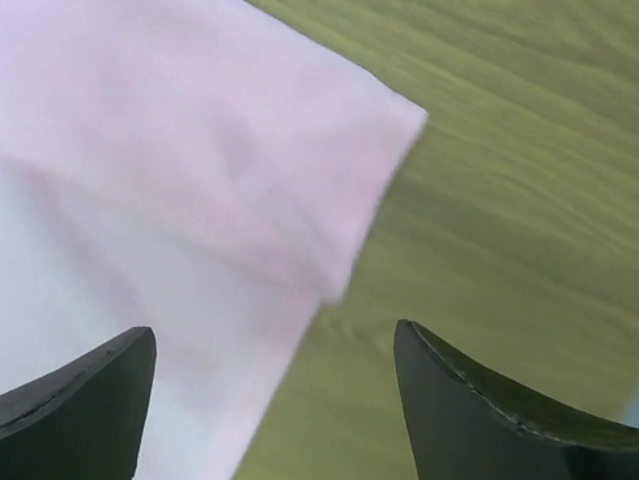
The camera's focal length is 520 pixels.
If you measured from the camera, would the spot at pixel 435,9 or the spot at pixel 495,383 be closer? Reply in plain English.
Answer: The spot at pixel 495,383 is nearer the lens.
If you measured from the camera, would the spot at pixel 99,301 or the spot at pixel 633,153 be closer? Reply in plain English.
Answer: The spot at pixel 99,301 is nearer the lens.
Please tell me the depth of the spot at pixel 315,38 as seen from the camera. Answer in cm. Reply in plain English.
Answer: That's 21.7 cm.
